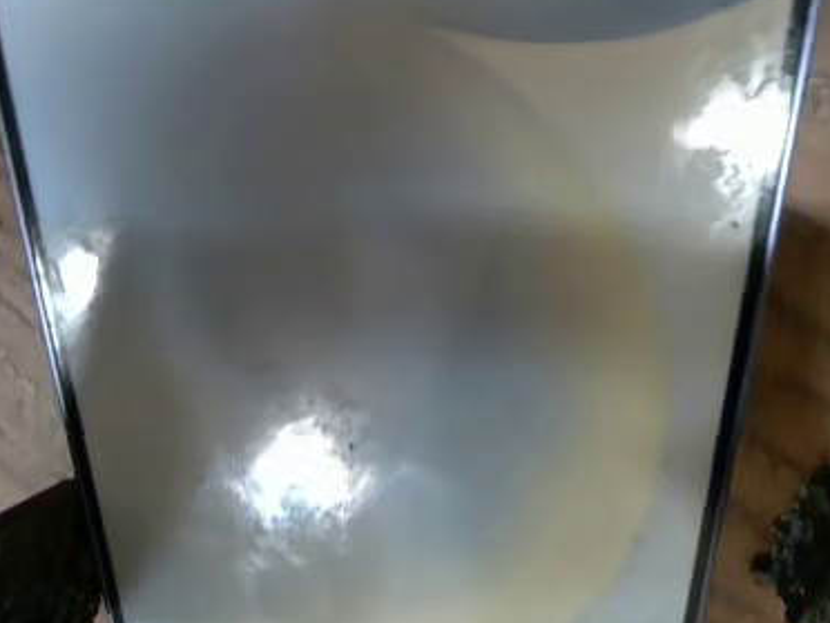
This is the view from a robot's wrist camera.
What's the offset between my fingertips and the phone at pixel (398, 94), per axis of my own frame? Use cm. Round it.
1cm to the left, 6cm up, 0cm forward

